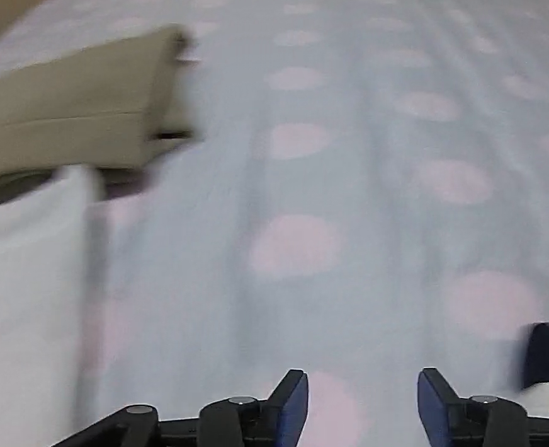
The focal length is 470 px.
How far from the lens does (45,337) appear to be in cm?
29.5

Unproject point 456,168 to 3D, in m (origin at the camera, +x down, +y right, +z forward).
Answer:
(-0.058, 0.181, 0.447)

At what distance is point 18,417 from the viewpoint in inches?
9.80

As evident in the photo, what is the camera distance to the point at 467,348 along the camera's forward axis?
0.989 feet

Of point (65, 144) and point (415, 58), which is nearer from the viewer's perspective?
point (65, 144)

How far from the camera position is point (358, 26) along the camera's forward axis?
0.707m

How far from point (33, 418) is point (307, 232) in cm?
25.6

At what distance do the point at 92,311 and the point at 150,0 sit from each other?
0.770 metres

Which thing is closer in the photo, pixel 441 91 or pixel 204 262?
pixel 204 262

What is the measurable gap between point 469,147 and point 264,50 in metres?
0.336

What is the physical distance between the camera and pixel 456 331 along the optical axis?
31.3 cm

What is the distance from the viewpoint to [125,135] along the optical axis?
42.8cm

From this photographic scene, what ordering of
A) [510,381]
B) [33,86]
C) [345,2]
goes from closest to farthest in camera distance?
[510,381], [33,86], [345,2]

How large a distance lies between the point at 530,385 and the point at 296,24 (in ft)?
2.094

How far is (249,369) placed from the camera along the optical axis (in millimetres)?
304

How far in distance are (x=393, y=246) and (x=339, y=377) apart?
0.126m

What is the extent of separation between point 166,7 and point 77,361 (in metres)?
0.749

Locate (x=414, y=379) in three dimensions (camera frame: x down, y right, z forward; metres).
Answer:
(0.103, 0.091, 0.289)

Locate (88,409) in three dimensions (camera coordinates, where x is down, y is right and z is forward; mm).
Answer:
(122, -134, 289)

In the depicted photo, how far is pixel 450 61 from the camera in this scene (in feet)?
2.010

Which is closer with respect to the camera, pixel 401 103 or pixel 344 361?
pixel 344 361

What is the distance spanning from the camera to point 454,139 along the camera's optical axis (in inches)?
18.98

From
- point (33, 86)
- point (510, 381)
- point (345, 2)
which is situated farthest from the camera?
point (345, 2)
